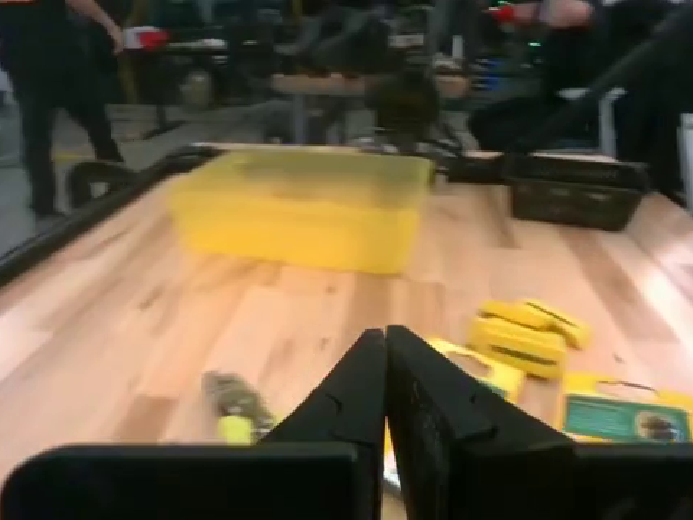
How far is the spot at (301, 267) from me, looking through this camera? Answer in a sentence.
It's 18.2 inches away.
What's the camera depth reading for the spot at (220, 189)? Answer in a sentence.
It's 22.2 inches away.
Next, the distance between the spot at (669, 96) and the spot at (465, 220). Tell me briefly.
12.9 inches or so.
How much distance separates the camera from the spot at (669, 96)? Answer in a sentence.
It's about 24.0 inches away.
What distance separates the spot at (465, 220) from the camera? Tell me briefly.
Depth: 22.3 inches.
What is the depth value of the spot at (2, 202)? Answer in a sentence.
Its depth is about 115.1 inches.
Give me the depth of the spot at (482, 354). Tell me briefly.
13.2 inches from the camera.
Tell me how far into the scene the spot at (550, 306) sits, measured from the camera. Tell me briefly.
Around 15.0 inches.
